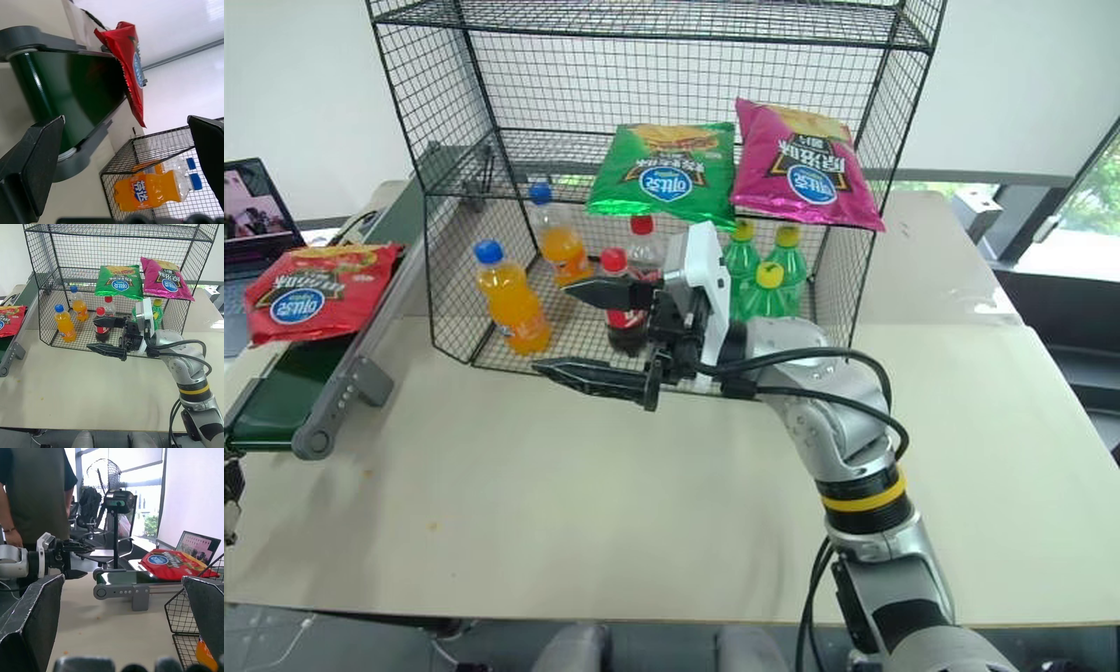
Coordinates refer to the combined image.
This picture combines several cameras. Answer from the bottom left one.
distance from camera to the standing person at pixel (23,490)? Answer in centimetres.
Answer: 92.4
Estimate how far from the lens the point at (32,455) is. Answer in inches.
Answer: 35.8
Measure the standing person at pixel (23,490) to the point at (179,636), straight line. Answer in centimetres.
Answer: 95.6
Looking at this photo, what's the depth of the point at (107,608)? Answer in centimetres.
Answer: 47.6
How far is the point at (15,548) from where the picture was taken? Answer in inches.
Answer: 14.2
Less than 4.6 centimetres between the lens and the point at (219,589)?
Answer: No.
